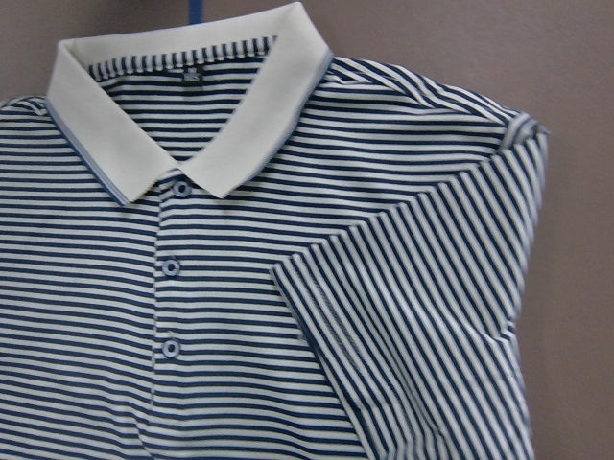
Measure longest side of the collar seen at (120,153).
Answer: 16.7 centimeters
